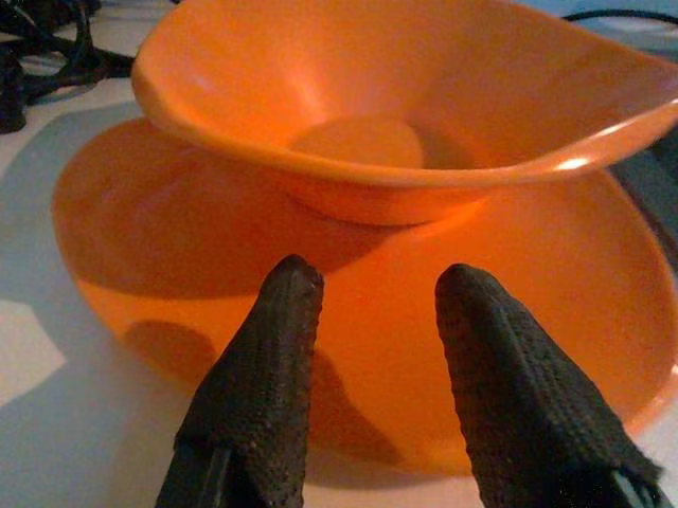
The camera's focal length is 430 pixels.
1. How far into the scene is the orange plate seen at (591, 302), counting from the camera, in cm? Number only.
14.4
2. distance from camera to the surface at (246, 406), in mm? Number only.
60
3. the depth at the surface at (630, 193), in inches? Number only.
7.9
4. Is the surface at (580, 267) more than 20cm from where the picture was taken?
no
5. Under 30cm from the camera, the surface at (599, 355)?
yes
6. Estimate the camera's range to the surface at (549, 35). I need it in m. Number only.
0.187
